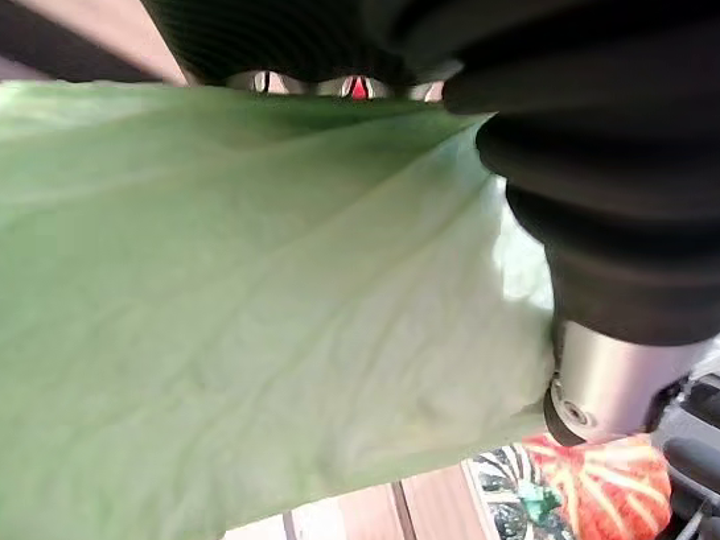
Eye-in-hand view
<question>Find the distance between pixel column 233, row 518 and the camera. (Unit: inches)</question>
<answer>About 3.4 inches</answer>
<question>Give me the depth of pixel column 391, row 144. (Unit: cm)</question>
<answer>About 8.9 centimetres</answer>
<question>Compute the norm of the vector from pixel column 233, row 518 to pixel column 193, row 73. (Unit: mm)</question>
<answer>About 95 millimetres</answer>
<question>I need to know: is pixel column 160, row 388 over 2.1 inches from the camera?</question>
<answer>Yes</answer>
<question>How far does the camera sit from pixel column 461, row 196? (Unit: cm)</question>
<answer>About 8.9 centimetres</answer>
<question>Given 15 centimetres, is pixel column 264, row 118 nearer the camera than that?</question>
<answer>Yes</answer>
